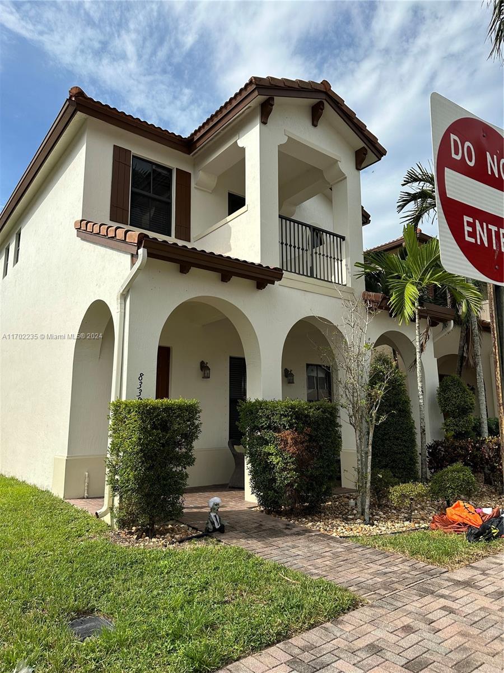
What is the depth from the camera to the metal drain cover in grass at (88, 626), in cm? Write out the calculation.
Opposite edges: (73, 633), (111, 621)
True size across the line of sight ~ 31.5 cm
Apparent size = sqrt((111 - 73)**2 + (633 - 621)**2) = 40 px
Focal length ~ 450 px
Distance = focal length * true size / apparent size = 450 * 31.5 / 40 = 354.4 cm
